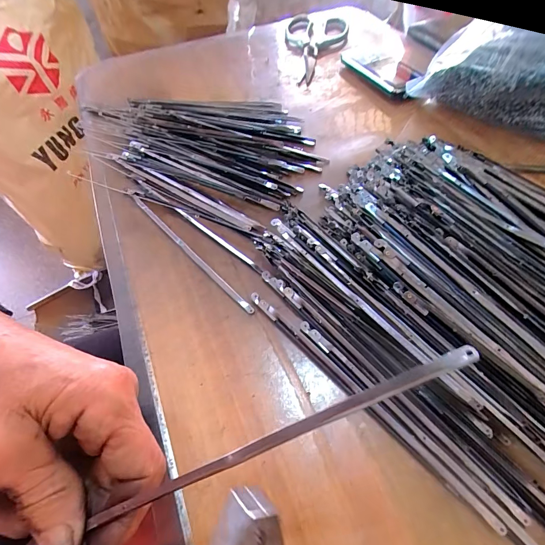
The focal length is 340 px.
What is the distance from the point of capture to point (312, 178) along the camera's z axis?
0.34 meters

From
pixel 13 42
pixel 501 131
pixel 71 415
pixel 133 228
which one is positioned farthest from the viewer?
pixel 13 42

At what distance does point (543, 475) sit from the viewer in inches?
7.25

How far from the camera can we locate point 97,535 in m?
0.14

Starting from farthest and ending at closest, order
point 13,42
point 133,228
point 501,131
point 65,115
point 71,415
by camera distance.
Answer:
point 65,115, point 13,42, point 501,131, point 133,228, point 71,415

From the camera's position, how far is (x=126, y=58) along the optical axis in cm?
54.0

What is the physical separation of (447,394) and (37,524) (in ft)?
0.70

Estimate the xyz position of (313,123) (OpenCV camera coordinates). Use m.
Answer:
(0.048, -0.174, 0.392)

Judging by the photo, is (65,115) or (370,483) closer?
(370,483)

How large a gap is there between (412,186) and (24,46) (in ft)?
2.67

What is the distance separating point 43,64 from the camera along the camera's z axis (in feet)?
2.22

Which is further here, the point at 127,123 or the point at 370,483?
the point at 127,123

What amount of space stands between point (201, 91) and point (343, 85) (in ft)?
0.85

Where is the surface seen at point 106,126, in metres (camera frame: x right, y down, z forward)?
(-0.194, -0.170, 0.391)

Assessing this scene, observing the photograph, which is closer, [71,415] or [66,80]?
[71,415]

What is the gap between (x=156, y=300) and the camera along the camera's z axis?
26.3 centimetres

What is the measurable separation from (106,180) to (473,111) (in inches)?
16.49

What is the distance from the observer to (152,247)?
0.29 m

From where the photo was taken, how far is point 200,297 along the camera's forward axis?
0.26m

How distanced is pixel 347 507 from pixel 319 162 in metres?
0.29

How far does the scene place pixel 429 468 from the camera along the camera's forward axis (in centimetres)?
18.7

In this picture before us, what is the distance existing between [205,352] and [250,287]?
61 millimetres

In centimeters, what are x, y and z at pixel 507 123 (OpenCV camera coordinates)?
(26.4, -16.7, 37.6)
